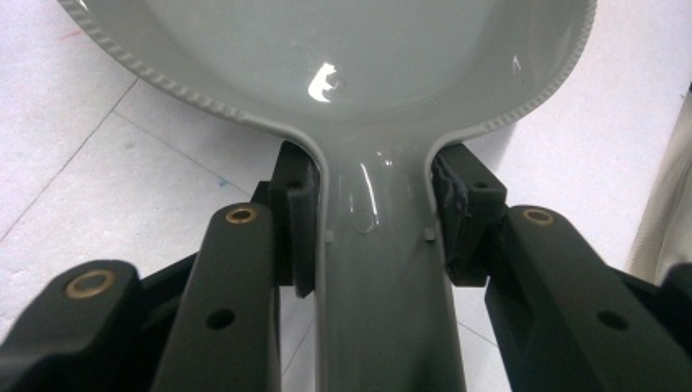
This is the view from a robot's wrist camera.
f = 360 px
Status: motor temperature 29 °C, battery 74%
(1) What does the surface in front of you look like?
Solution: White with thin dark lines
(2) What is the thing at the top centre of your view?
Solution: A shiny grey scoop-like object with a ridged rim
(3) Depth check: which is nearer the camera, the grey dustpan handle seen at (384, 270) or the spot at pixel (529, 183)?
Solution: grey dustpan handle seen at (384, 270)
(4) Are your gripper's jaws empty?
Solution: No
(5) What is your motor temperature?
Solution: 29 °C
